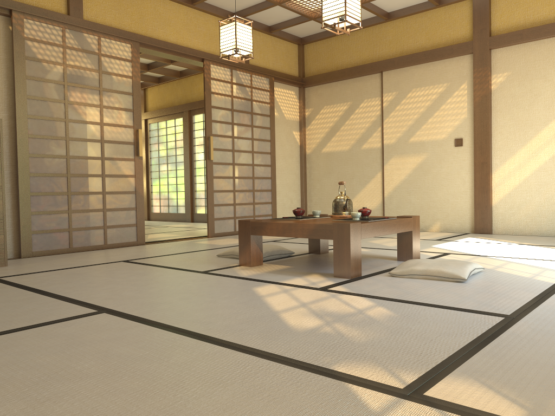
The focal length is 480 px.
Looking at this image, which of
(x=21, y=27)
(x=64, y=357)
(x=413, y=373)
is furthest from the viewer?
(x=21, y=27)

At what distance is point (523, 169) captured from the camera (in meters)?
5.61

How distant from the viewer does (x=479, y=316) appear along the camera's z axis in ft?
6.80

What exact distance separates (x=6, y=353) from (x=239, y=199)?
193 inches

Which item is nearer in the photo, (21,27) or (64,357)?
(64,357)

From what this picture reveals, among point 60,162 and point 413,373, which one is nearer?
point 413,373

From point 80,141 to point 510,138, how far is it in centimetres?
482

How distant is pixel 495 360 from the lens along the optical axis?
1534 millimetres

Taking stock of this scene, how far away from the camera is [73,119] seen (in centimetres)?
479

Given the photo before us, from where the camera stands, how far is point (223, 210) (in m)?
6.31

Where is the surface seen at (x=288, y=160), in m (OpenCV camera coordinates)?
(0.16, -0.74, 7.46)

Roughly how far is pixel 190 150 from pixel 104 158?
458 centimetres

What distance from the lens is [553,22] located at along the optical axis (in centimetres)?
535

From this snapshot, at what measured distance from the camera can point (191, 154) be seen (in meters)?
9.58

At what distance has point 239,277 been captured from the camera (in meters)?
3.15

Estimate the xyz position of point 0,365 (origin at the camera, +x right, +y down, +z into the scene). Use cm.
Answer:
(-91, 52, 158)

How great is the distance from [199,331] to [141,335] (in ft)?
0.73

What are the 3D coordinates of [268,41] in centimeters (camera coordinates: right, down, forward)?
(-14, -246, 710)

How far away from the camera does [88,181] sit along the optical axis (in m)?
4.91

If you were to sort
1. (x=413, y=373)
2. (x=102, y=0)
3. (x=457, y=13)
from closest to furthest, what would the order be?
(x=413, y=373) → (x=102, y=0) → (x=457, y=13)

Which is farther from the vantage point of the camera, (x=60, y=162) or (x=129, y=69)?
(x=129, y=69)

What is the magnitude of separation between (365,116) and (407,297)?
4897 mm

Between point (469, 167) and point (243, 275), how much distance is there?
13.0ft
